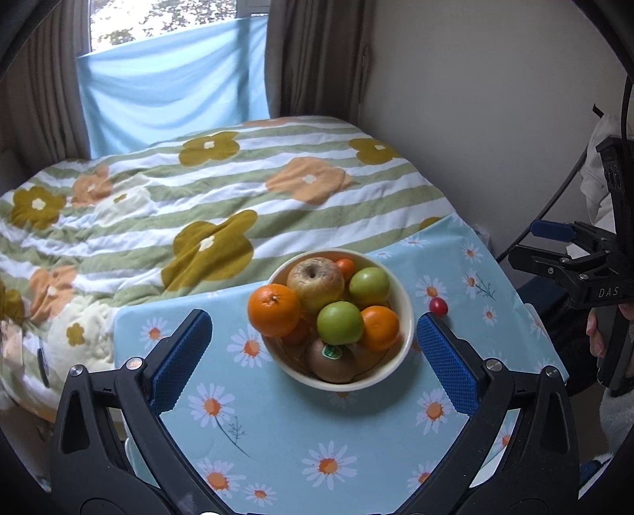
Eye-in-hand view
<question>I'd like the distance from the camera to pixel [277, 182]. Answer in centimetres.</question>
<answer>around 80.3 centimetres</answer>
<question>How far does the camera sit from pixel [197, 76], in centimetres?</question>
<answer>around 99.3 centimetres</answer>
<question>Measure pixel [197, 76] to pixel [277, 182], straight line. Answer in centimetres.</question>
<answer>around 89.1 centimetres</answer>
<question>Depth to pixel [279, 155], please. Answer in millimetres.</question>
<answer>around 907 millimetres</answer>
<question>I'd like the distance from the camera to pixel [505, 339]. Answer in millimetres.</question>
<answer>around 303 millimetres</answer>
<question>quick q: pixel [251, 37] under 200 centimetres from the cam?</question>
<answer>yes</answer>
